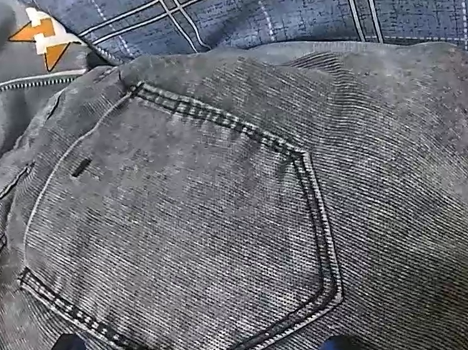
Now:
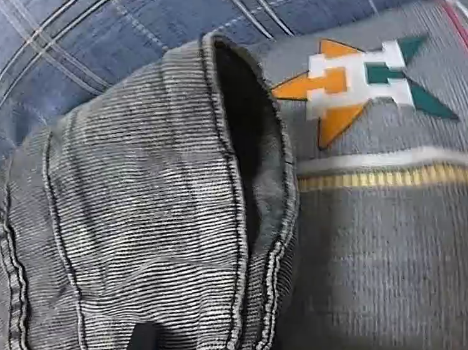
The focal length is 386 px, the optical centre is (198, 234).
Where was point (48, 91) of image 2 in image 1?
[309, 1]
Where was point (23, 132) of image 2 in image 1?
[229, 33]
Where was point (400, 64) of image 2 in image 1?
out of view
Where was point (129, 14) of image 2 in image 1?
out of view
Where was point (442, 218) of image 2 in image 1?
out of view
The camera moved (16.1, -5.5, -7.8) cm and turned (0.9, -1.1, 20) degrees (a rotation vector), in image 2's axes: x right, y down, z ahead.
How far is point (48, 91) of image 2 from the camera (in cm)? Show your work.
In image 1: (309, 1)
Lens distortion: too large to triangulate
Depth ~ 31.7 cm
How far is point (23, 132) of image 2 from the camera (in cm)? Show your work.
In image 1: (229, 33)
Lens distortion: too large to triangulate
Depth ~ 37.2 cm
